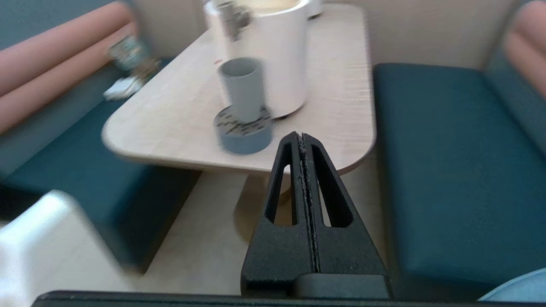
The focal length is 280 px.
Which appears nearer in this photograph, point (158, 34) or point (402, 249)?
point (402, 249)

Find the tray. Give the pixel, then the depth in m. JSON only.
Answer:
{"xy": [244, 131], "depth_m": 0.546}

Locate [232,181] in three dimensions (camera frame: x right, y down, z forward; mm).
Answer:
(-231, 149, 1507)

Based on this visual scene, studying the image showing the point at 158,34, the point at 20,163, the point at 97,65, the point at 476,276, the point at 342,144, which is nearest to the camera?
the point at 342,144

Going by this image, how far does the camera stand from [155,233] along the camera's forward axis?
1.16 m

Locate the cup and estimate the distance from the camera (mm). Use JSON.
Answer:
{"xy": [241, 88], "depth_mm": 507}

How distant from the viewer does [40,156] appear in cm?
107.9

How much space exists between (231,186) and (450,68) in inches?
51.06

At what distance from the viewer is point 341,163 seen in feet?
1.73

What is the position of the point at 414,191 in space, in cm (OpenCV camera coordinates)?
(43.1, 11.2, 83.8)

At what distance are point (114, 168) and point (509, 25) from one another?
5.527 ft

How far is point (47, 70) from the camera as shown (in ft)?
3.60

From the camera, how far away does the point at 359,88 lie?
2.385 feet

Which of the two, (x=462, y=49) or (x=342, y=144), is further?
(x=462, y=49)

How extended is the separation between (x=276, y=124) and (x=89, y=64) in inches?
43.90

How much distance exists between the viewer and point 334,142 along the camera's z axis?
57.4 centimetres

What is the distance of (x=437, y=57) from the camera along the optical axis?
1.41 m

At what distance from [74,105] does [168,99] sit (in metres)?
0.80

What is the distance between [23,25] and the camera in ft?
3.43
